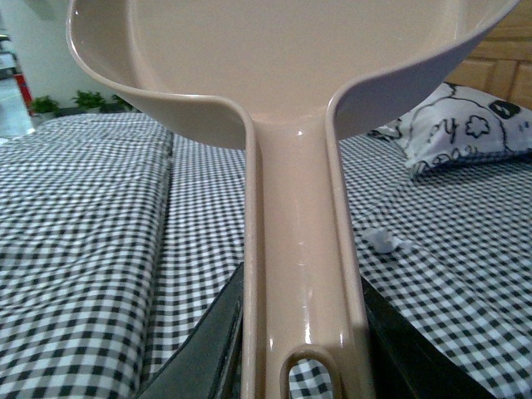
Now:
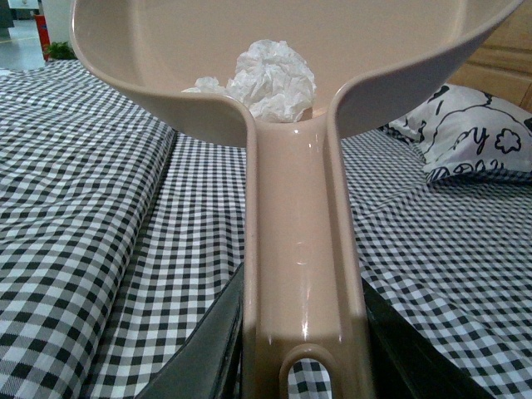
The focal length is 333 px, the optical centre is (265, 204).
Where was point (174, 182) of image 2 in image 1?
[177, 220]
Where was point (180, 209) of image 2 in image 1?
[187, 244]
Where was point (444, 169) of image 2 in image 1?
[423, 163]
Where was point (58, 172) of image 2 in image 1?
[72, 232]
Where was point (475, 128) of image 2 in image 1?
[444, 120]
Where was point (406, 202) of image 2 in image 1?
[393, 200]
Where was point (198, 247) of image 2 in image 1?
[210, 278]
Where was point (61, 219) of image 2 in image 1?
[85, 276]
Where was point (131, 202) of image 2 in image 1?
[143, 248]
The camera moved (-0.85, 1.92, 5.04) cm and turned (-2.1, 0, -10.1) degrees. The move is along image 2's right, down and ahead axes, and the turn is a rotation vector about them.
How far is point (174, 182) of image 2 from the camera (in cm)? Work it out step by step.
In image 1: (177, 220)
Lens distortion: small
Corrected for the turn = (177, 220) rotated by (2.1, 0, 10.1) degrees = (177, 192)
Shift in y = 192 - 182 = 10 px
Pixels from centre = 192 - 204 = -12 px
Depth = (focal length · move down - pixels from centre · move ahead) / shift = (333 · 1.92 - (-12) · 5.04) / 10 = (639.36 - (-60.48)) / 10 = 699.84 / 10 = 70.0 cm
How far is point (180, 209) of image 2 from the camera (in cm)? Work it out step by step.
In image 1: (187, 244)
Lens distortion: small
Corrected for the turn = (187, 244) rotated by (2.1, 0, 10.1) degrees = (183, 217)
Shift in y = 217 - 209 = 8 px, too small to triangulate
Estimated depth ≈ 60.0 cm
